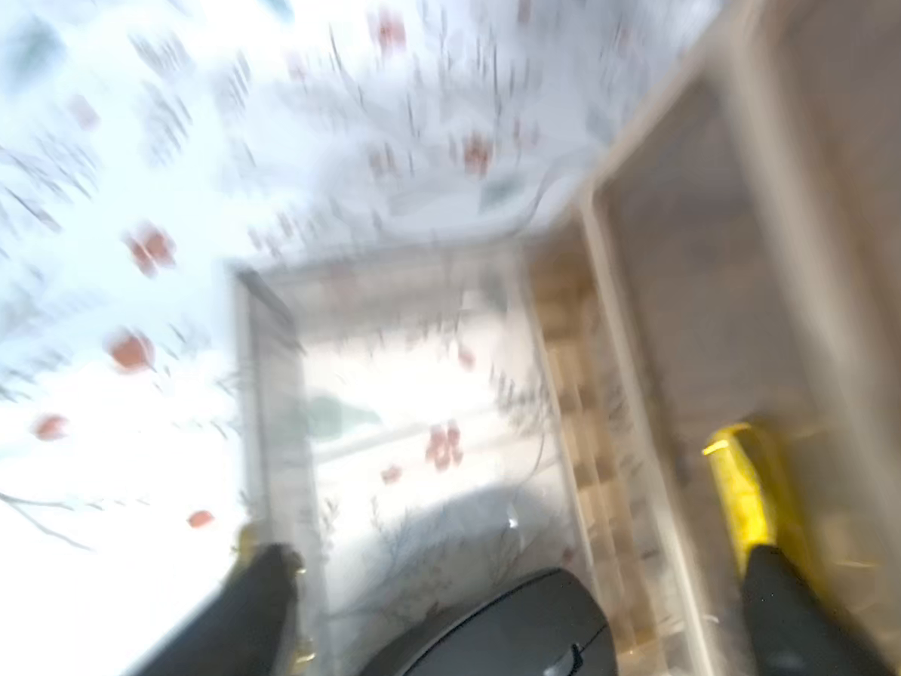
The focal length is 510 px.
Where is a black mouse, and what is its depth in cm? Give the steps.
Position in the image: (509, 664)
Endpoints: (379, 651), (614, 651)
Apparent size = 614 - 379 = 235 px
True size ≈ 8.4 cm
Distance = focal length * true size / apparent size = 510 * 8.4 / 235 = 18.2 cm
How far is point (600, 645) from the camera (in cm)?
18.2
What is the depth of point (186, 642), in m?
0.069
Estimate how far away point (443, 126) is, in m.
0.255
